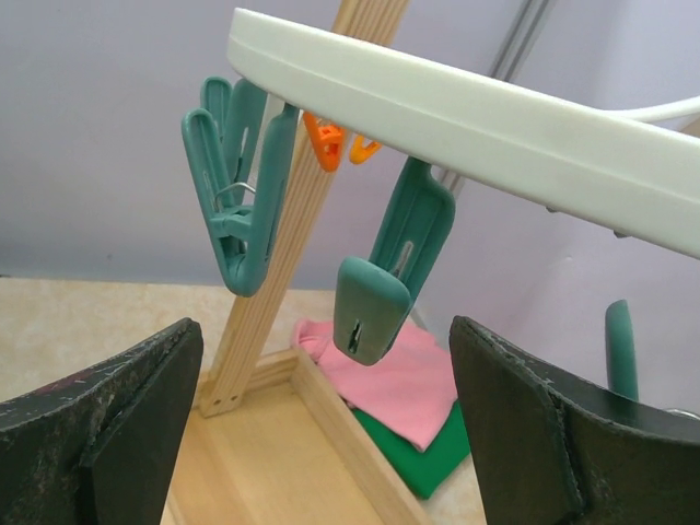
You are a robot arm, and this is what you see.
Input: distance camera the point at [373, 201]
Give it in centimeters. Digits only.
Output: 80.2
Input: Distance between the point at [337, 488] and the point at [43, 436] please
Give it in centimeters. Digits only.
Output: 50.3
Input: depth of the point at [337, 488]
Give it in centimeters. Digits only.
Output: 51.6
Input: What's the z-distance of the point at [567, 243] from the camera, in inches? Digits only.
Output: 24.8
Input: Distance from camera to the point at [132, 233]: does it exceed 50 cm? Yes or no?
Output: Yes
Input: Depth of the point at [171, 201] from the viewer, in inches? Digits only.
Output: 26.7
